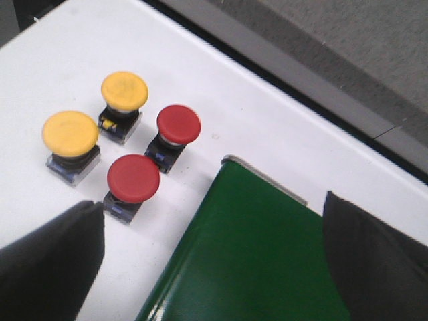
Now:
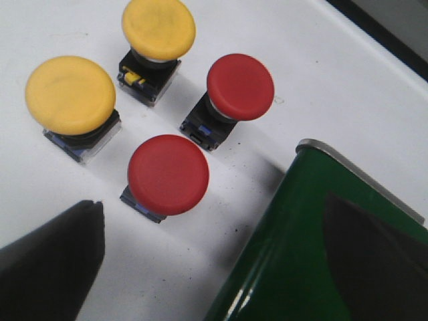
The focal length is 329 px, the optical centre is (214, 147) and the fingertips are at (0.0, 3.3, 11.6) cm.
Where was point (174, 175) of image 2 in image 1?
[137, 177]
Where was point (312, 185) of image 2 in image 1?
[229, 183]
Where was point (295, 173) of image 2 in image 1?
[219, 178]
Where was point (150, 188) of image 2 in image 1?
[122, 185]
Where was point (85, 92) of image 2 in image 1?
[80, 130]
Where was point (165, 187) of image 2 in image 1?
[132, 185]
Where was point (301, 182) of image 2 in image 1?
[223, 182]
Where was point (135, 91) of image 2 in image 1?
[110, 135]
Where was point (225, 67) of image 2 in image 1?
[167, 112]
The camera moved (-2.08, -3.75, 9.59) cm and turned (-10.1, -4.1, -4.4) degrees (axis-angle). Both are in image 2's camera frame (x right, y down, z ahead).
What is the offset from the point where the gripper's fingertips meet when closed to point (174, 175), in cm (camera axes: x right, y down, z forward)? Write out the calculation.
In image 1: (137, 177)
Lens distortion: small
With the camera's turn undone = (137, 177) rotated by (10.1, 4.1, 4.4) degrees = (162, 114)
Shift in y = 114 - 175 = -61 px
Pixels from centre = 114 - 147 = -33 px
Depth = (focal length * move down - pixels from centre * move ahead) / shift = (329 * (-3.75) - (-33) * 9.59) / (-61) = (-1233.75 - (-316.47)) / (-61) = -917.28 / (-61) = 15.0 cm
Right of the camera = (x - centre x) * depth / focal length = (174 - 214) * 15.0 / 329 = -1.8 cm
Down from the camera = (y - centre y) * depth / focal length = (175 - 147) * 15.0 / 329 = 1.3 cm
From the fingertips = (right, down, depth) - fingertips = (-1.8, 1.3, 15.0) - (0.0, 3.3, 11.6) = (-1.8, -2.0, 3.4) cm
If I closed now, would that point be between the fingertips? no
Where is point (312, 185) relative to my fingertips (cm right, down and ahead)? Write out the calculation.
In image 1: (229, 183)
Lens distortion: small
With the camera's turn undone = (229, 183) rotated by (10.1, 4.1, 4.4) degrees = (252, 127)
Shift in x = 252 - 312 = -60 px
Pixels from centre = 252 - 214 = 38 px
Depth = (focal length * move right - pixels from centre * move ahead) / shift = (329 * (-2.08) - 38 * 9.59) / (-60) = (-684.32 - 364.42) / (-60) = -1048.74 / (-60) = 17.5 cm
Right of the camera = (x - centre x) * depth / focal length = (312 - 214) * 17.5 / 329 = 5.2 cm
Down from the camera = (y - centre y) * depth / focal length = (185 - 147) * 17.5 / 329 = 2.0 cm
From the fingertips = (right, down, depth) - fingertips = (5.2, 2.0, 17.5) - (0.0, 3.3, 11.6) = (5.2, -1.3, 5.9) cm
If I closed now, would that point be between the fingertips? no
